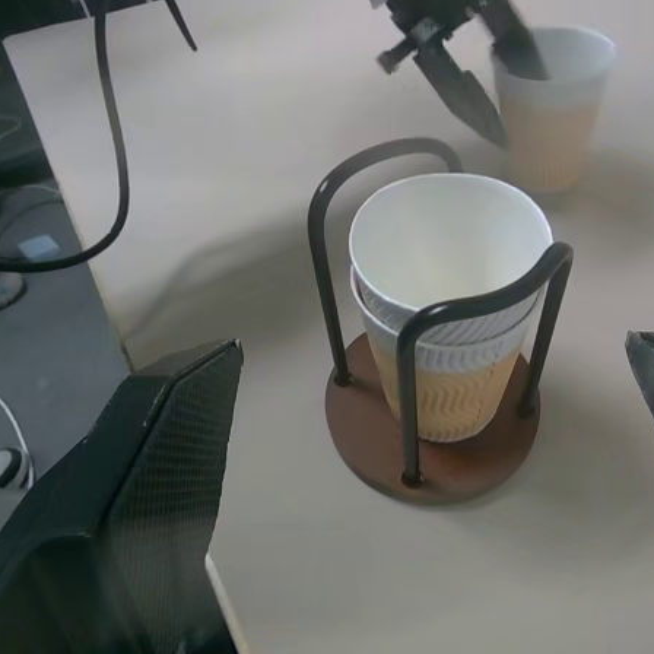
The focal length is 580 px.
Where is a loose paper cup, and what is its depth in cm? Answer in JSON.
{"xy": [559, 99], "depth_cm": 32.5}
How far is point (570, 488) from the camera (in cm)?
25.8
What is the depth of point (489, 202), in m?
0.221
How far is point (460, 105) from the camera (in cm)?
34.6
